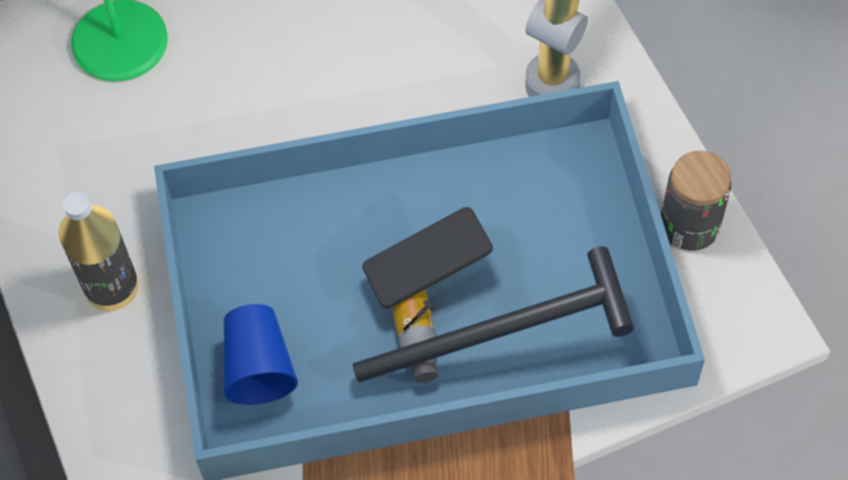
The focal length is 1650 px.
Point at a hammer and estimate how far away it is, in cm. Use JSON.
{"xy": [514, 322], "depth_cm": 194.5}
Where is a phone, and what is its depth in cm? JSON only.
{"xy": [427, 257], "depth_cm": 201.3}
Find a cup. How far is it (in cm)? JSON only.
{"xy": [256, 357], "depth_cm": 192.9}
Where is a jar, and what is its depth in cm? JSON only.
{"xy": [696, 200], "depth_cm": 197.0}
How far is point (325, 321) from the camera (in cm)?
204.4
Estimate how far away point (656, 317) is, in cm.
203.4
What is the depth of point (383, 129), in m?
2.090
